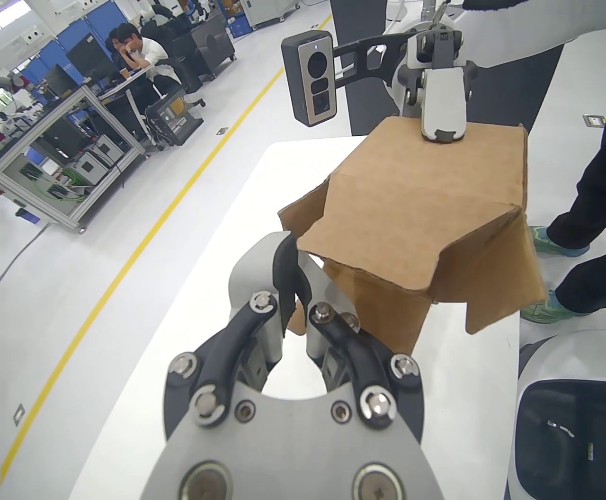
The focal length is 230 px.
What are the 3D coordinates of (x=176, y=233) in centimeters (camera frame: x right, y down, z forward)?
(-90.9, -14.7, 171.0)

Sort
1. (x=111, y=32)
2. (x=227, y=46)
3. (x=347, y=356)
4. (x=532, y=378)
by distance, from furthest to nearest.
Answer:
(x=227, y=46) > (x=111, y=32) > (x=532, y=378) > (x=347, y=356)

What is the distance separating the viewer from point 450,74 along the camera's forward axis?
12.0cm

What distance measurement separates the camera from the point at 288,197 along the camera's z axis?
1.788 feet

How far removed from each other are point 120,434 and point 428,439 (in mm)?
504

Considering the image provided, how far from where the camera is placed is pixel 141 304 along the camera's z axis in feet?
4.756

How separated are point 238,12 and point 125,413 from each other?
6.413 meters

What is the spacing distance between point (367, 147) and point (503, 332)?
32.6 centimetres

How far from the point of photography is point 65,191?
2.065 meters

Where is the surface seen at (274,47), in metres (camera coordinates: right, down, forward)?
(-0.330, -3.177, 3.351)

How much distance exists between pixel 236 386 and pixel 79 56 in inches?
131.91

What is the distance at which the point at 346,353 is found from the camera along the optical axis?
71 millimetres

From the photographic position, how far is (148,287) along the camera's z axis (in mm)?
1504

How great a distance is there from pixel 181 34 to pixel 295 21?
6.830 feet

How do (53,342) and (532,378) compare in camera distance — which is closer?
(532,378)

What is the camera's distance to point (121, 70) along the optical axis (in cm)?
204.4

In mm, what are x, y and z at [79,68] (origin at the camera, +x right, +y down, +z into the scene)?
(-2139, -1818, 1993)

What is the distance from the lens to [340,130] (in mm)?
1738

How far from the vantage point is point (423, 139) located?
121 millimetres

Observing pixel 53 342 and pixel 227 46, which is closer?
pixel 53 342

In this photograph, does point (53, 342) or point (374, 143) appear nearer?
point (374, 143)

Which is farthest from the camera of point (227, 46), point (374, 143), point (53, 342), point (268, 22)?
point (268, 22)

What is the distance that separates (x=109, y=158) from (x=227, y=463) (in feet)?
10.351
